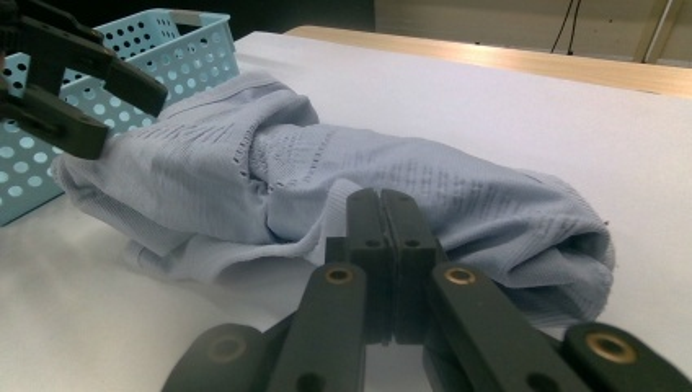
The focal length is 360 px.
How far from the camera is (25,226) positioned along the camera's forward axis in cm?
29.8

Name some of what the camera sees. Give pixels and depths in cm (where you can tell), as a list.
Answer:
- basket (180, 56): 35.3 cm
- garment (343, 187)

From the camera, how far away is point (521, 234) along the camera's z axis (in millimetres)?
110

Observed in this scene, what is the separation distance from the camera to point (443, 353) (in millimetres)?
69

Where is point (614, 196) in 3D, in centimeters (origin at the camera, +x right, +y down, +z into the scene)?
(16.7, 0.1, 21.9)

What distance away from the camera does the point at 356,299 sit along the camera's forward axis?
63 mm

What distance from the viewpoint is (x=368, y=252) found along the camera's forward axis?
0.078m

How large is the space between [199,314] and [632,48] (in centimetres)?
145.0

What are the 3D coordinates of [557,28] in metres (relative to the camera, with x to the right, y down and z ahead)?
(0.721, -0.568, 1.197)

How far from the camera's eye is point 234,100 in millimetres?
215

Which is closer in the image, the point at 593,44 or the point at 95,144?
the point at 95,144

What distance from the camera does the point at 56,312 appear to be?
22.3cm

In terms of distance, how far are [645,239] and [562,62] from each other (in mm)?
275

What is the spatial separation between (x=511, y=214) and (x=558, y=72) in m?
0.345

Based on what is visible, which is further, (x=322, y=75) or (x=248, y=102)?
(x=322, y=75)

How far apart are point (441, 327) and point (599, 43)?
4.797 feet

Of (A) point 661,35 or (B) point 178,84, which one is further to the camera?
(A) point 661,35

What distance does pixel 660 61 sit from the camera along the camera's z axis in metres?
1.096
